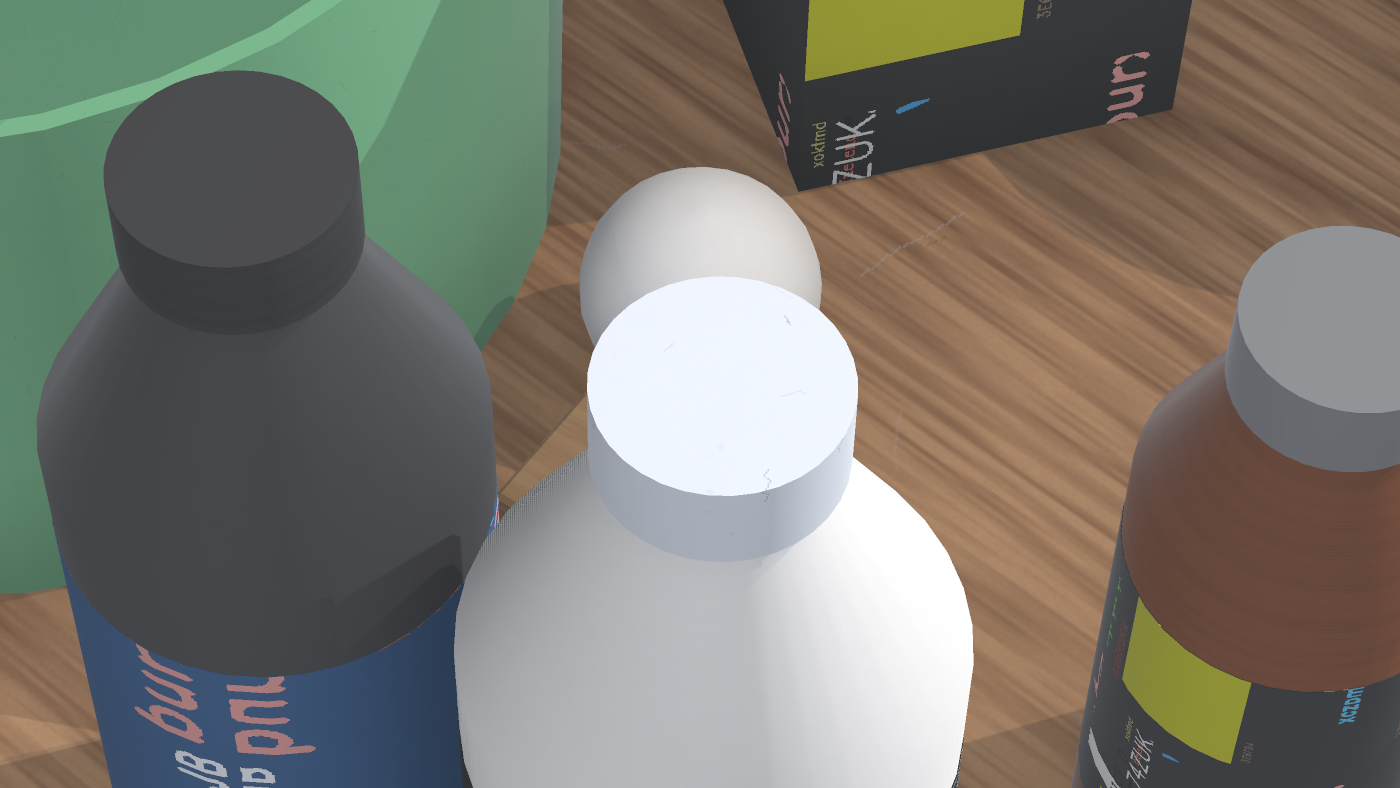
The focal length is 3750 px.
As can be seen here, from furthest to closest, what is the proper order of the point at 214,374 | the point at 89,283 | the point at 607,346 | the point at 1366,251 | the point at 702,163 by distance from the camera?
the point at 702,163 → the point at 89,283 → the point at 1366,251 → the point at 214,374 → the point at 607,346

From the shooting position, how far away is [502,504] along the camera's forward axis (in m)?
0.569

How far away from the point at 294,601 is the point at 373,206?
0.115m

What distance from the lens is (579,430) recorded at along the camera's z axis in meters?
0.576

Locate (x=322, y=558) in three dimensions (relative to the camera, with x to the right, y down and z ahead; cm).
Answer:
(-4.7, 2.0, 46.3)

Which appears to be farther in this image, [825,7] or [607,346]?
[825,7]

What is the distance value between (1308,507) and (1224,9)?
21.2 cm

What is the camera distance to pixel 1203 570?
19.58 inches

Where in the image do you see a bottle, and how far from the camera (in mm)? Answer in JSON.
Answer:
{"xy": [264, 461], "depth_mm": 455}

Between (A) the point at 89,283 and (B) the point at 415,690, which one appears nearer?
(B) the point at 415,690

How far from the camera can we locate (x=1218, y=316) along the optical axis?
63.8 cm

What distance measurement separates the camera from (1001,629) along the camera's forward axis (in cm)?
60.1

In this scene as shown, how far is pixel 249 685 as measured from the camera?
0.480m

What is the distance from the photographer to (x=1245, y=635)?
49.9 centimetres

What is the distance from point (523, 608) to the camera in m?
0.441

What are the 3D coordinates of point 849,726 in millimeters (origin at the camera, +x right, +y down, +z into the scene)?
(17, 39, 435)

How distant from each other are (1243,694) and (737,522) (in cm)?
12.5

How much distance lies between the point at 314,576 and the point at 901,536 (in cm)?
7.4
